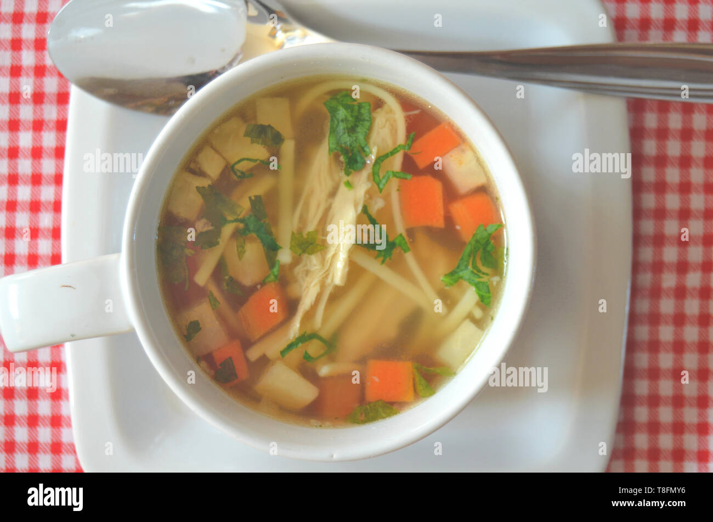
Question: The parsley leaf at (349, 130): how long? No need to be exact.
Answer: 22 millimetres

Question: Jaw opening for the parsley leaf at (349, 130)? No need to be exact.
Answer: 11 millimetres

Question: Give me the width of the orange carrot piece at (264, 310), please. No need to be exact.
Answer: 11 millimetres

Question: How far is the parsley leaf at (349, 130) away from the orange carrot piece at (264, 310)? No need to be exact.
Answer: 54 millimetres

